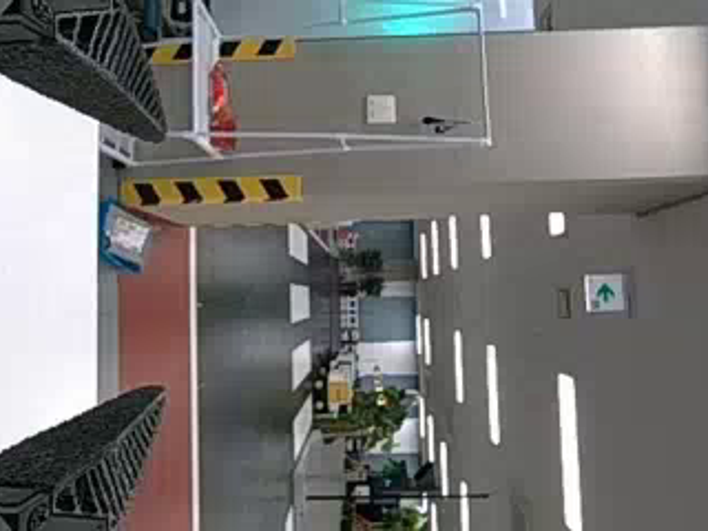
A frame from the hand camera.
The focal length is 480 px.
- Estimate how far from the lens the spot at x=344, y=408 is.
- 897.2 centimeters
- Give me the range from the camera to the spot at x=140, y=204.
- 212.8 centimeters
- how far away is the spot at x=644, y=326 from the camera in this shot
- 279.3 centimeters
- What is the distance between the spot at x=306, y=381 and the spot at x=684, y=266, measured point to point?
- 632.0 centimeters
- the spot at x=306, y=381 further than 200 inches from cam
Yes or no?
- yes
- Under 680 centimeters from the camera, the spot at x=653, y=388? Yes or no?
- yes
